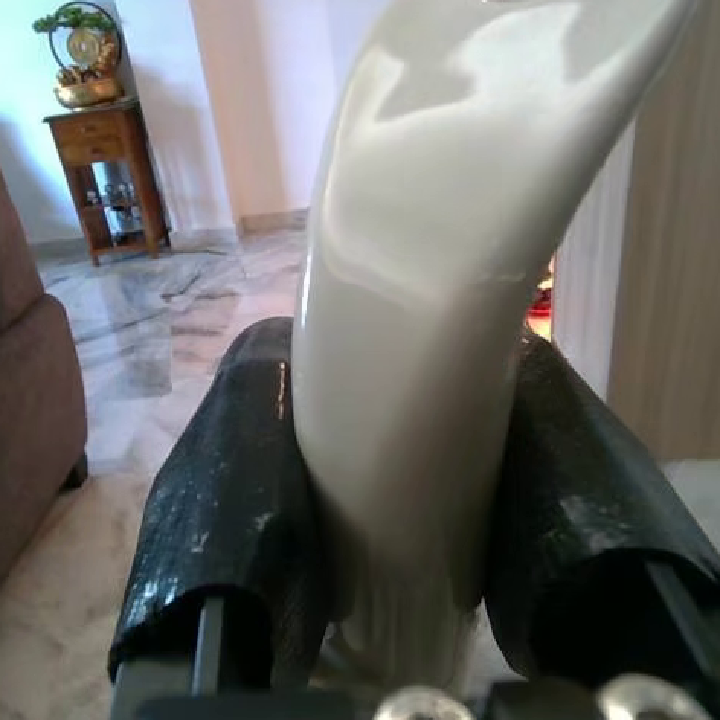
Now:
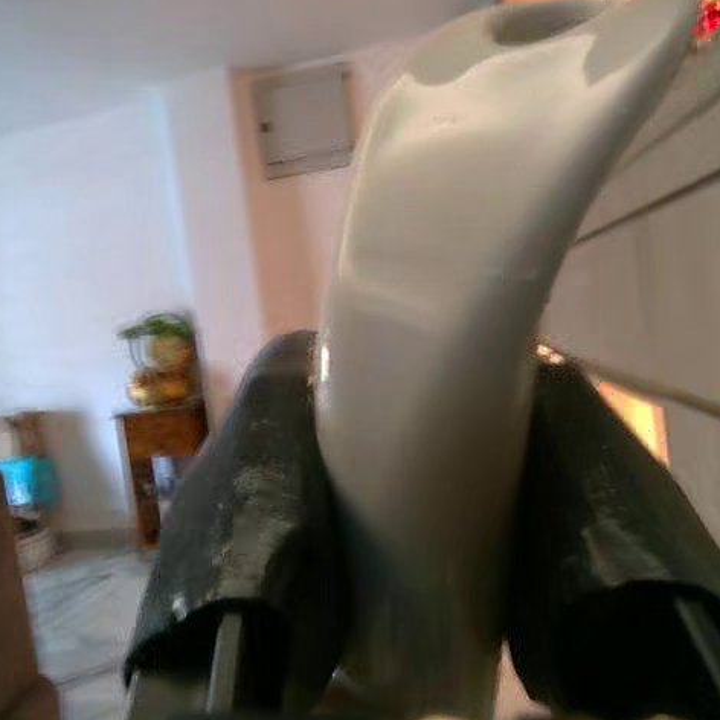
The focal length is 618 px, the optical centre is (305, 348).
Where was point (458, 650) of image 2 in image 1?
on the gripper
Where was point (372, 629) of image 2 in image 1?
on the gripper
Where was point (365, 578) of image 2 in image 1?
on the gripper
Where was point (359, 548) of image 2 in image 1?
on the gripper
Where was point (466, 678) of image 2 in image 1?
on the gripper
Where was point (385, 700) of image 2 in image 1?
on the gripper
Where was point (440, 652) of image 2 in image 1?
on the gripper
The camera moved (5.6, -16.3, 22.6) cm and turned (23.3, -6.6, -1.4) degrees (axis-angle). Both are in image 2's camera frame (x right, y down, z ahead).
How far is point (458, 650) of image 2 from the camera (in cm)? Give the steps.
Same point in image 1: it moves with the camera, so can't triangulate
Depth by eye ≈ 6.5 cm
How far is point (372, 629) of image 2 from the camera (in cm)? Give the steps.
Same point in image 1: it moves with the camera, so can't triangulate
Depth by eye ≈ 6.5 cm
